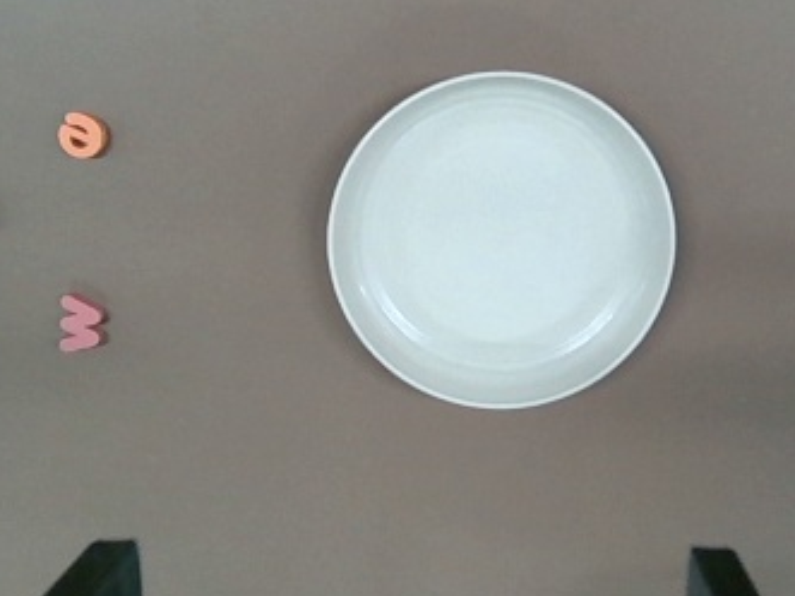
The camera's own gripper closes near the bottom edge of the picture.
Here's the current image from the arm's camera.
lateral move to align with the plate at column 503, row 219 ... right by 1.0in
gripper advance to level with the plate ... 15.3in
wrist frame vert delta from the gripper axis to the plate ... up by 0.8in
